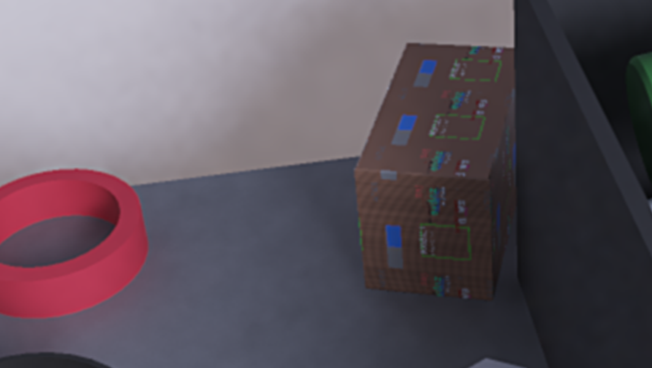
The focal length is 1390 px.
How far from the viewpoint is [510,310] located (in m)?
0.672

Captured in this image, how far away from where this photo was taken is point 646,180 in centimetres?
65.7

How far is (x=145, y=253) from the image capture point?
0.729 meters

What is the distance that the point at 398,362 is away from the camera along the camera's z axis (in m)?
0.649

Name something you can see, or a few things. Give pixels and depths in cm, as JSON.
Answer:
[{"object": "box", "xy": [440, 173], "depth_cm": 64.3}]

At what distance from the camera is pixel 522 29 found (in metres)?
0.591

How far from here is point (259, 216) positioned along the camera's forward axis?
0.752 meters
